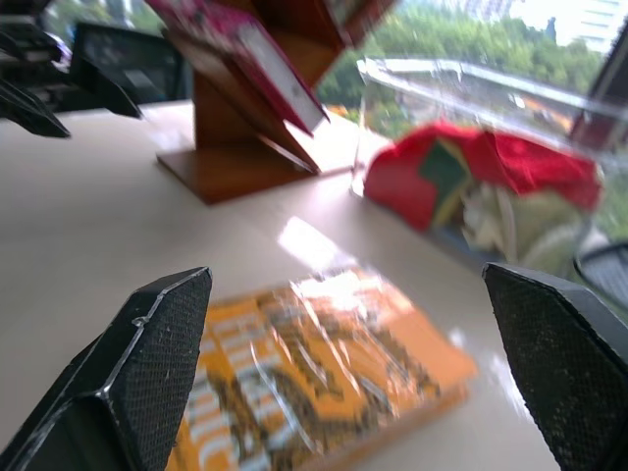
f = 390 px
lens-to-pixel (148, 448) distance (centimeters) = 6.5
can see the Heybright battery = No.
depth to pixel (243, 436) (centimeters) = 20.8
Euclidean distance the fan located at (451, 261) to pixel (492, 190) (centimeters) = Not in this picture.
